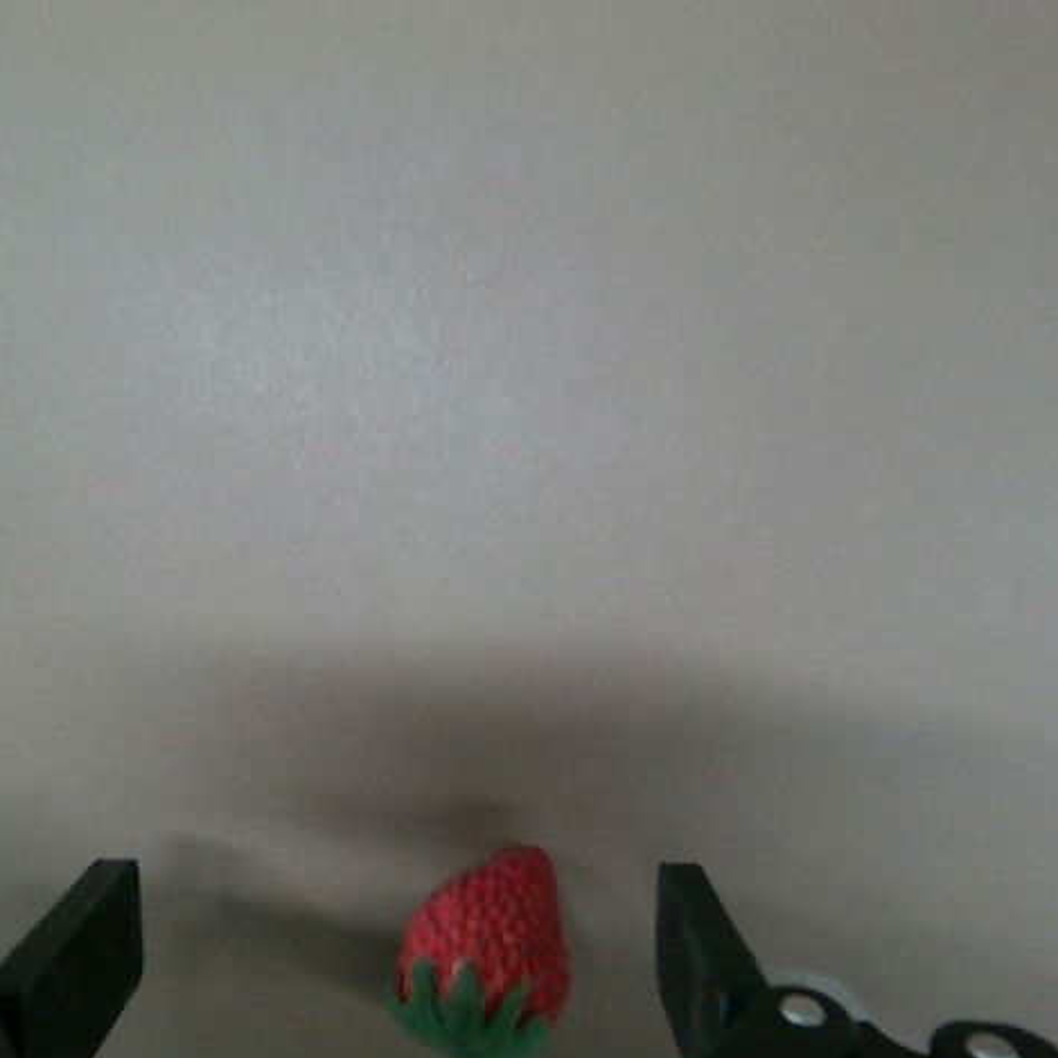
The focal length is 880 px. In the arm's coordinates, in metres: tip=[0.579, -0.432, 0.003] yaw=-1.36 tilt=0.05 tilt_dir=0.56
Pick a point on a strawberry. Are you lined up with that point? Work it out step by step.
Strawberry: pixel (481, 993)
Where the gripper would land: (403, 870)
Error right in the image ≈ 0.014 m
Error up in the image ≈ -0.009 m
Image right, in the arm's axes = (cos(yaw), sin(yaw)) = (cos(-1.36), sin(-1.36)) = (0.209, -0.978)
Image up, in the arm's axes = (-sin(yaw), cos(yaw)) = (0.978, 0.209)
Move = error right × image right + error up × image up = 0.014 × (0.209, -0.978) + (-0.009) × (0.978, 0.209) = (-0.006, -0.016) m
Target = tip + move = (0.579, -0.432) + (-0.006, -0.016) = (0.573, -0.448) m
Distance to move = √((-0.006)² + (-0.016)²) = 0.017 m
Lined up (within 0.02 m)? 0.017 < 0.02, so yes
